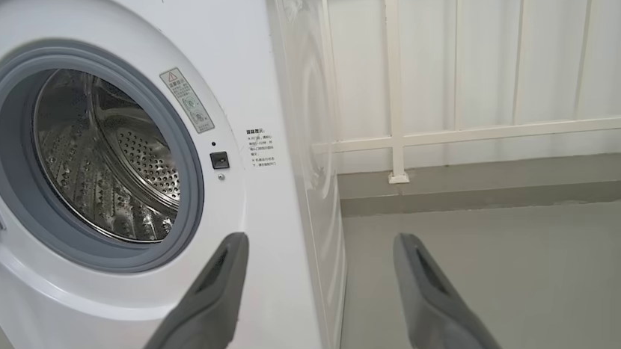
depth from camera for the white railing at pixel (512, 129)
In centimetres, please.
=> 128.1
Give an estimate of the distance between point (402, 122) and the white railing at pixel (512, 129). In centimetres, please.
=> 37.2
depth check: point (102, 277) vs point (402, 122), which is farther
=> point (402, 122)
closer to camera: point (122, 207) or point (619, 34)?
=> point (122, 207)
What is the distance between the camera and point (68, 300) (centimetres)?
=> 57.4
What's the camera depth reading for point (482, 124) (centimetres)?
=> 133.9
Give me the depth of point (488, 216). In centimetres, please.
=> 117.4
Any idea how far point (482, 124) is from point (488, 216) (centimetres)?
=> 35.6
